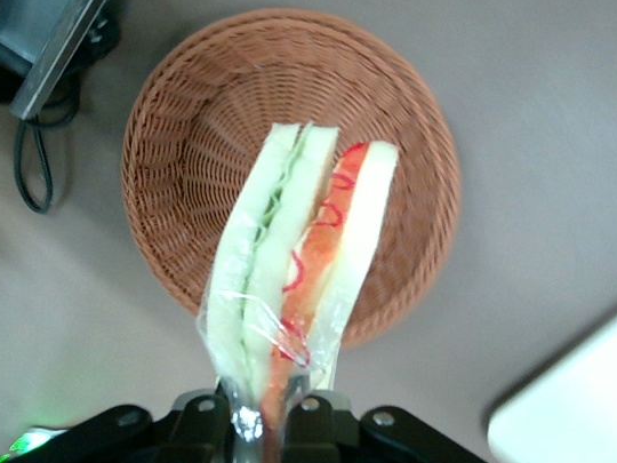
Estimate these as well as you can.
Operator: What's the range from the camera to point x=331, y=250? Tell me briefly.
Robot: The camera is separated from point x=331, y=250 by 0.144 metres.
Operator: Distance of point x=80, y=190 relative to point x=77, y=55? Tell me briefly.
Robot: From point x=77, y=55 to point x=80, y=190 it is 0.147 metres.
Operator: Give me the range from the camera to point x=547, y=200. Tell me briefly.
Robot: In this image, the depth of point x=547, y=200 is roughly 0.381 metres.
